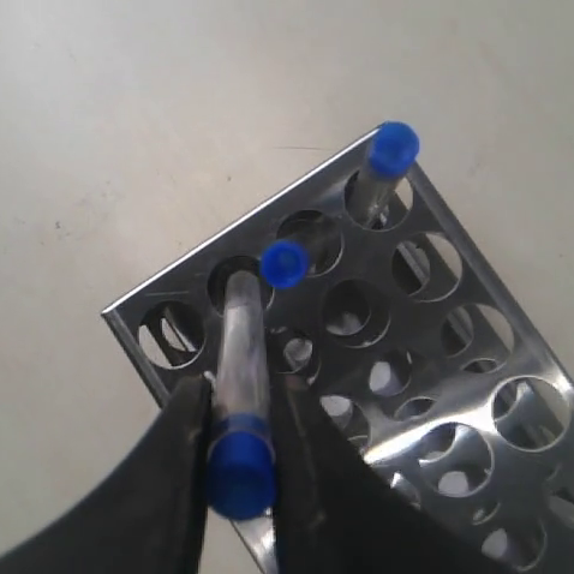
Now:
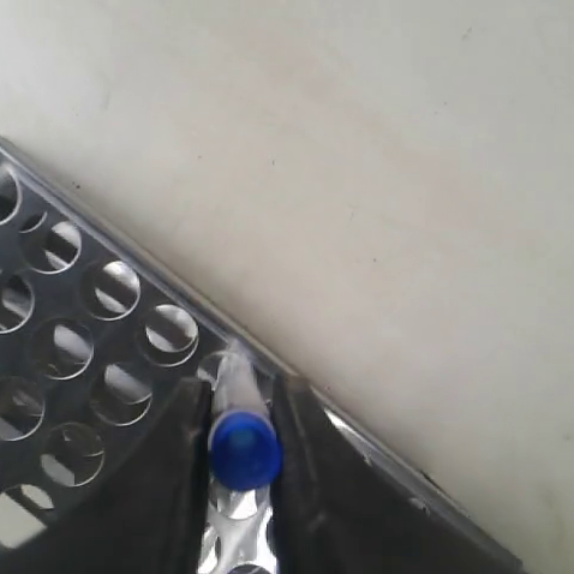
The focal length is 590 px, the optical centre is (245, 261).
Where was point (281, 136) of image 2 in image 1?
out of view
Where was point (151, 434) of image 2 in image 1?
on the gripper
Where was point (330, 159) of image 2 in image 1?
out of view
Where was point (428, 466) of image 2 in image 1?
out of view
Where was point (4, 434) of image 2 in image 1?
hidden
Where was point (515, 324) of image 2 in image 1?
out of view
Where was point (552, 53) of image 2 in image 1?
out of view
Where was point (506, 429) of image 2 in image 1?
out of view
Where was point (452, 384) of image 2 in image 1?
out of view
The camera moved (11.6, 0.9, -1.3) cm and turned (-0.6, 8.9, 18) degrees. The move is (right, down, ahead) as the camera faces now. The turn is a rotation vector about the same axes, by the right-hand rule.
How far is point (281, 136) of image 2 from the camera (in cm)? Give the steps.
In image 1: out of view, so can't triangulate
Estimated depth ≈ 28.8 cm
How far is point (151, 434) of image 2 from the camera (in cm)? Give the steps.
In image 1: it moves with the camera, so can't triangulate
Estimated depth ≈ 9.2 cm
